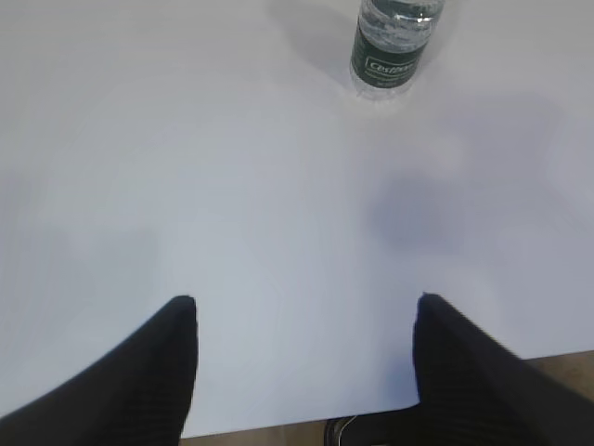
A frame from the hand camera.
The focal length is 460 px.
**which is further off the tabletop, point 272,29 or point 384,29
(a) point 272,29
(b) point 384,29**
(b)

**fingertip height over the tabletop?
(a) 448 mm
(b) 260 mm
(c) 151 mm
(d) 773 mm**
(b)

